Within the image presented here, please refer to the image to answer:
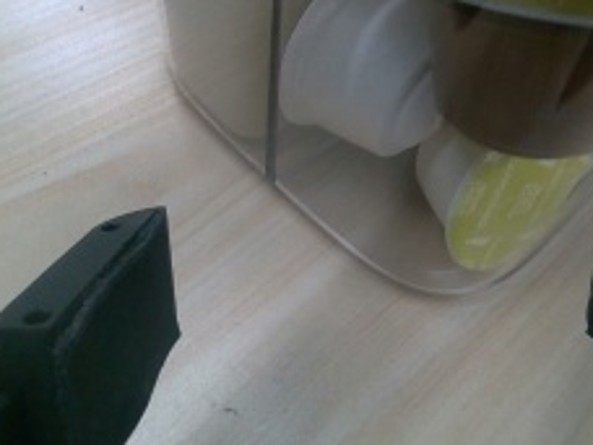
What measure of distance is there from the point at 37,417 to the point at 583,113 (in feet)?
0.323

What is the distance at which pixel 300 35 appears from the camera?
0.429ft

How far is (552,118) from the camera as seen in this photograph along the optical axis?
0.102 meters

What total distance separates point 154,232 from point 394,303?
0.297 ft

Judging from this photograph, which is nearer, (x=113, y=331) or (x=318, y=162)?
(x=113, y=331)

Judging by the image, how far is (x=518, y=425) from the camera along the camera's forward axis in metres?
0.147

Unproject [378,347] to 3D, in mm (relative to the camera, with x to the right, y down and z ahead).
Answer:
(23, 34, 156)

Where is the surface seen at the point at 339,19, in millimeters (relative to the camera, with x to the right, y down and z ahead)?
(10, -47, 129)

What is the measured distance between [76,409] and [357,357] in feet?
0.312

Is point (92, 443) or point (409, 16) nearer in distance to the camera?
point (92, 443)

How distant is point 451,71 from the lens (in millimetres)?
109

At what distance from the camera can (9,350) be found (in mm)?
66

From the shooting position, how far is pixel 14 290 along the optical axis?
6.13 inches

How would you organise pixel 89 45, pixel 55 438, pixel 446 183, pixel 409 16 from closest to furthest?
1. pixel 55 438
2. pixel 409 16
3. pixel 446 183
4. pixel 89 45

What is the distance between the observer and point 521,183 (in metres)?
0.147

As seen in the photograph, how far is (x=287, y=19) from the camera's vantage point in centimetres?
12.6

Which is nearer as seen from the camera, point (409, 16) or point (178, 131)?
point (409, 16)

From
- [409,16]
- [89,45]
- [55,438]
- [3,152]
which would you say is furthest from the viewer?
[89,45]

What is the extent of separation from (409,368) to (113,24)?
16.6 centimetres

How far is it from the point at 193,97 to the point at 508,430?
0.138m

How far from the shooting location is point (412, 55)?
12.8 centimetres

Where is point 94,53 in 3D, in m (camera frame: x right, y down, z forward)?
(-0.073, -0.062, 0.208)
